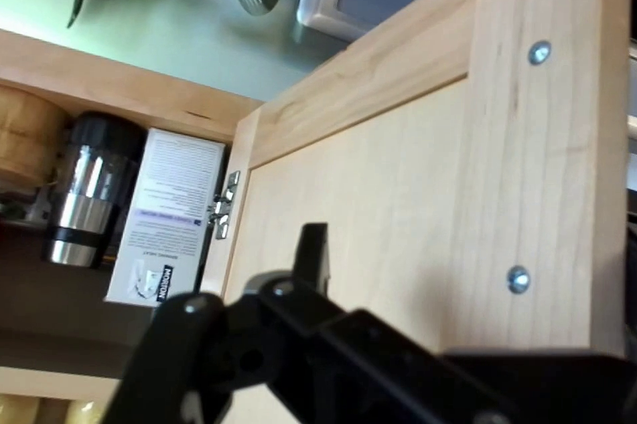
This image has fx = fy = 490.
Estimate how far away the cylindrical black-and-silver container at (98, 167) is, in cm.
43.6
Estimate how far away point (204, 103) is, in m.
0.453
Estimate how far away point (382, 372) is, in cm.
8.2
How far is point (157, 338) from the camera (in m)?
0.096
